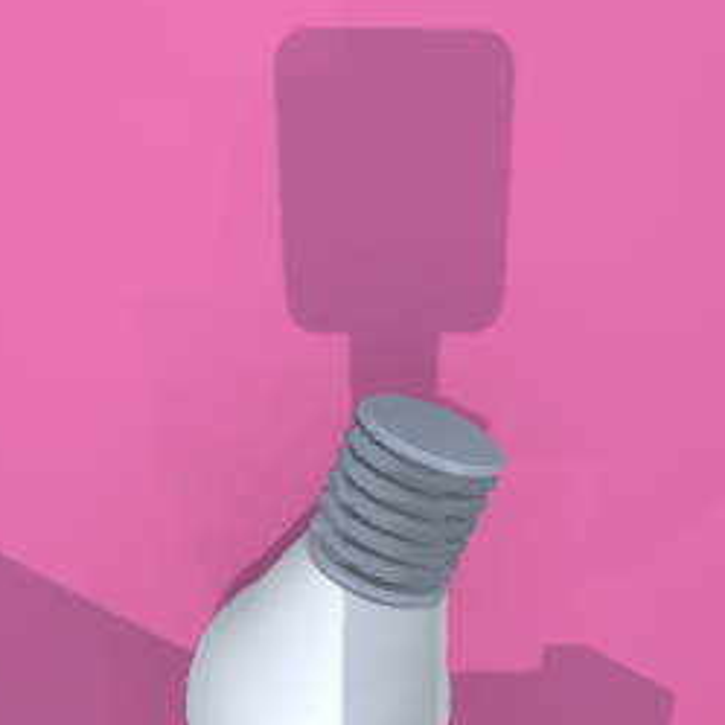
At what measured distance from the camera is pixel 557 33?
14.8 cm

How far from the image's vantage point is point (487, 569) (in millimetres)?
178

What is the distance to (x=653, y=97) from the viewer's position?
0.151m

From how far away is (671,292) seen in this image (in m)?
0.161

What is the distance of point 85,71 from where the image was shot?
148mm

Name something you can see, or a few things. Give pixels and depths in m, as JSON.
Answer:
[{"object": "bulb", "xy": [347, 633], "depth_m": 0.137}]

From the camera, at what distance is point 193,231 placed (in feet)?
0.512

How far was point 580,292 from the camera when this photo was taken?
0.161m
